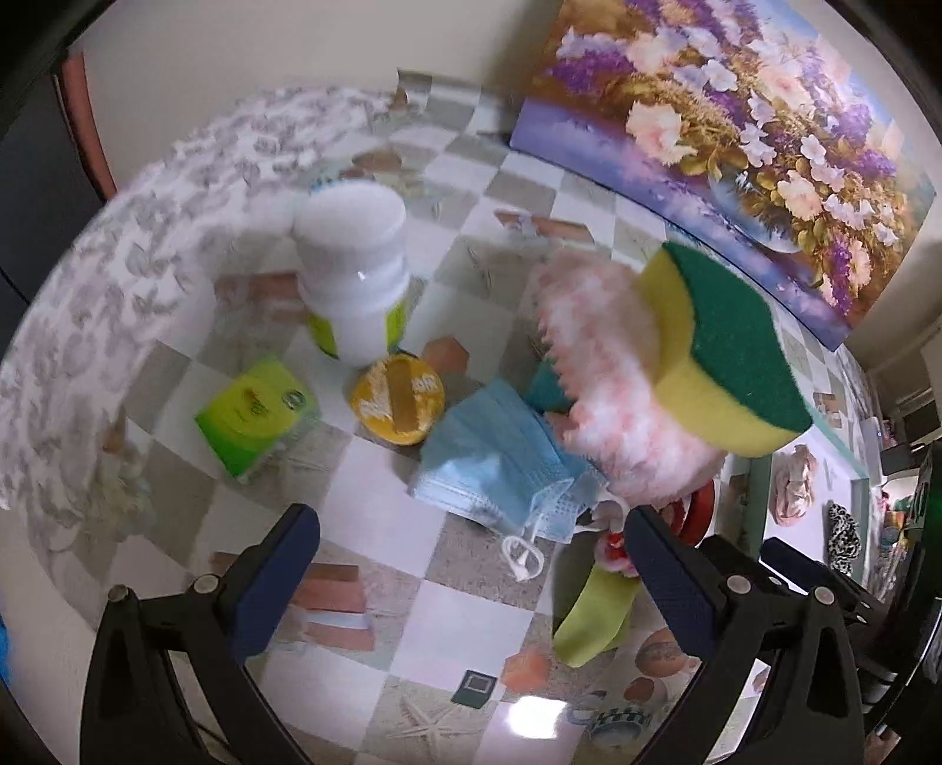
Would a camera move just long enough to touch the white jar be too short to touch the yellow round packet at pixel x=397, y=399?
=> yes
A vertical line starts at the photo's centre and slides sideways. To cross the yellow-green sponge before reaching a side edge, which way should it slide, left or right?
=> right
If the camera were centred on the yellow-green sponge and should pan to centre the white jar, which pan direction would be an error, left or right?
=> right
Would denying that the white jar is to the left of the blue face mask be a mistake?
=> yes
